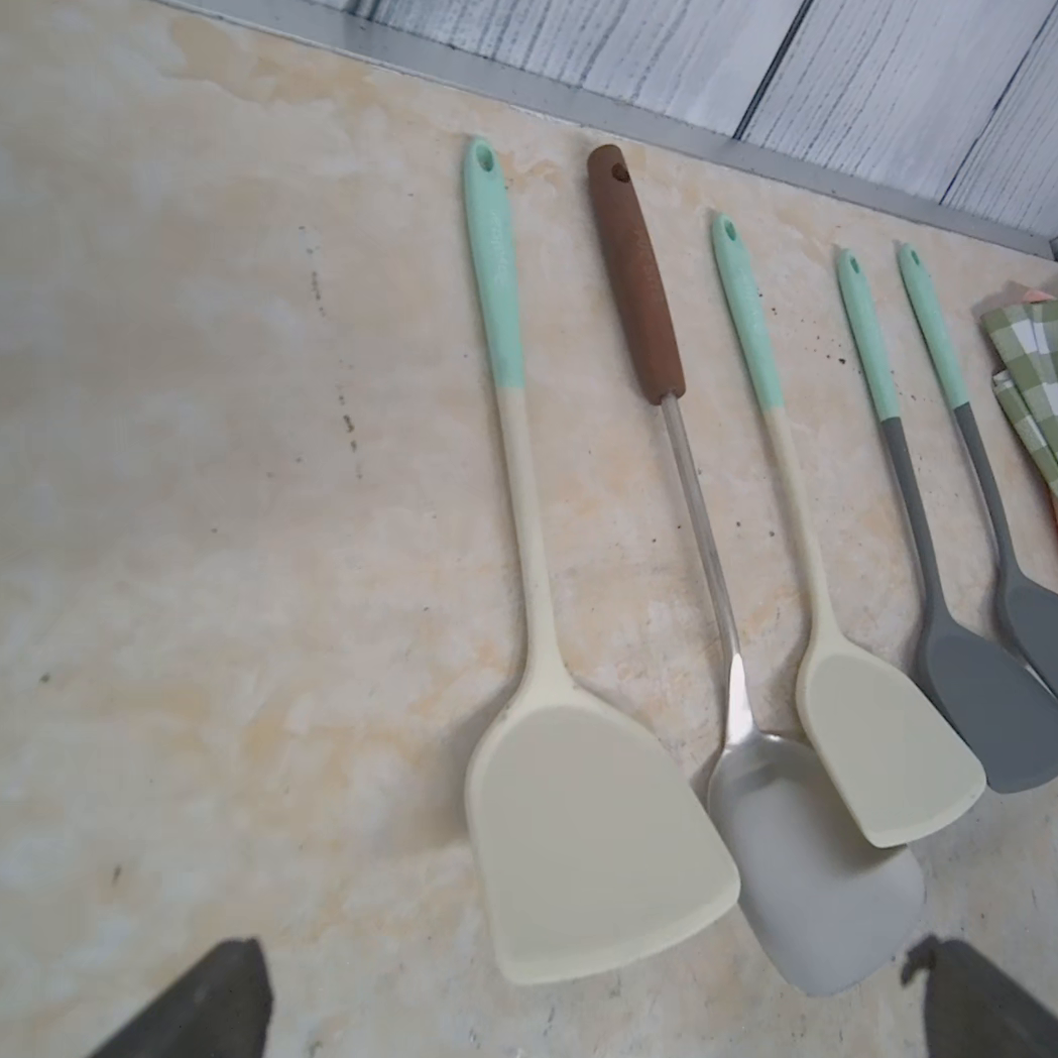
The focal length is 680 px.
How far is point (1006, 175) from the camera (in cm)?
50.4
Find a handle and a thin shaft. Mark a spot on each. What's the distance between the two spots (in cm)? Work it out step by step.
Handle: pixel (612, 194), depth ~ 32.3 cm
Thin shaft: pixel (740, 723), depth ~ 31.2 cm
Gap in the image plane ~ 24.1 cm
Depth gap = 32.3 - 31.2 = 1.1 cm
Straight-line distance = sqrt(gap in the image plane**2 + depth gap**2) = sqrt(24.1**2 + 1.1**2) = 24.1 cm
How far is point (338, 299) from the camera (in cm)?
25.8
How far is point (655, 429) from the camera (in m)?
0.329
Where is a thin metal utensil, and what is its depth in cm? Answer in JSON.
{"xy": [834, 896], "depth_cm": 28.1}
